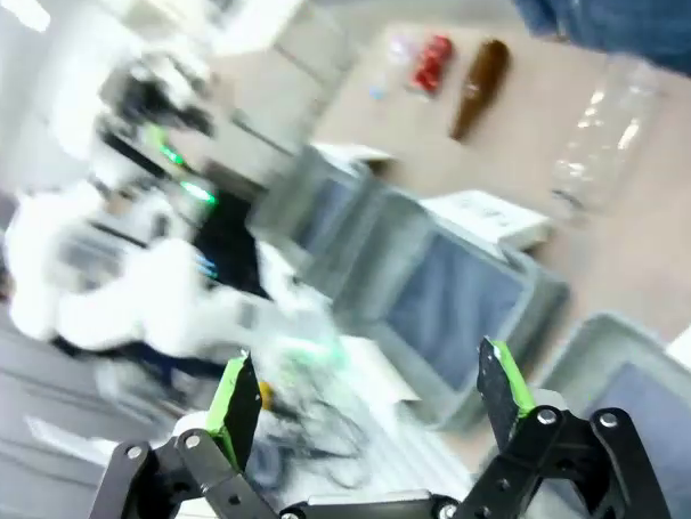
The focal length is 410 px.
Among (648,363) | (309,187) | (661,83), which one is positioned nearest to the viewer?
(648,363)

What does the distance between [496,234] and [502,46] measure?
15.20 inches

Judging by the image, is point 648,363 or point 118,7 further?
point 118,7

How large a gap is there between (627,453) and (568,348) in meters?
0.304

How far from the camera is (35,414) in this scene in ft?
7.611

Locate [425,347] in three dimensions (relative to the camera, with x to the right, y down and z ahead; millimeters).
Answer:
(115, 126, 579)

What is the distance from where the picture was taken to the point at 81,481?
2.138 metres

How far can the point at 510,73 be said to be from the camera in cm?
61.9

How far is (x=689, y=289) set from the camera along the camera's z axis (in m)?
0.331

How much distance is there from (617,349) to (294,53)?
216.6cm

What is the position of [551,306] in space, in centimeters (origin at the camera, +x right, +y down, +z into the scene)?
(23.0, 5.2, 42.4)

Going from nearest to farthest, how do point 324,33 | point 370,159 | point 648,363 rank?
point 648,363, point 370,159, point 324,33

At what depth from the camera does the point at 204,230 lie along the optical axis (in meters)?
1.920

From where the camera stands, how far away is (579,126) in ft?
1.614

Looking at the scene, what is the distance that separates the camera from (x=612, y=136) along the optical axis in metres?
0.451

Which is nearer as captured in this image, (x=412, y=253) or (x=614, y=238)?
(x=614, y=238)

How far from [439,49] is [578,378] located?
628mm

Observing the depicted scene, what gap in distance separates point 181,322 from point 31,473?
2447mm

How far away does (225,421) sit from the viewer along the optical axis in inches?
4.28

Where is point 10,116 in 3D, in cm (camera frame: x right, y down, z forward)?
(-389.4, -166.2, 348.9)

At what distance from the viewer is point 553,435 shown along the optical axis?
8.7 cm

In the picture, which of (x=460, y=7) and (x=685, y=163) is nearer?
(x=685, y=163)

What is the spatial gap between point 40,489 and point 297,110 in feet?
9.598
